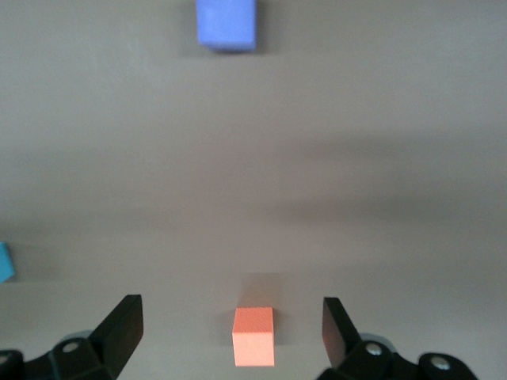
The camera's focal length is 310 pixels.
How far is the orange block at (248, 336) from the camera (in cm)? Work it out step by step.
True span: about 6.2 cm
Edge pixels: (232, 337), (273, 336)
Apparent span = sqrt((273 - 232)^2 + (337 - 336)^2) = 41 px
Distance from the camera = focal length * true span / apparent span = 310 * 6.2 / 41 = 46.9 cm
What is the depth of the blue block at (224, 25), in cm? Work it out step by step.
True span: about 6.1 cm
Edge pixels: (197, 25), (255, 25)
Apparent span = 255 - 197 = 58 px
Distance from the camera = focal length * true span / apparent span = 310 * 6.1 / 58 = 32.6 cm
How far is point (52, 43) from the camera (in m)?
0.387
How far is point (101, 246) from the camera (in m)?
0.477
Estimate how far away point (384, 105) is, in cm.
39.8
